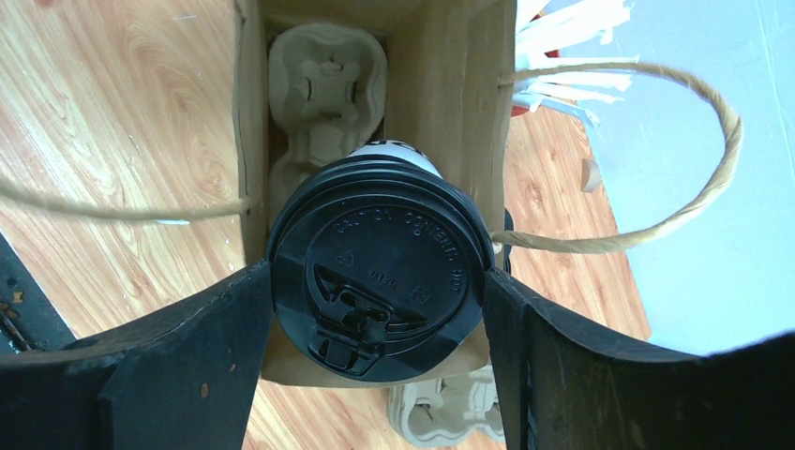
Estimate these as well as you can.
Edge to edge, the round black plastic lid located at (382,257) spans 8.0 cm.
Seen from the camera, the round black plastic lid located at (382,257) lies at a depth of 13.9 cm.
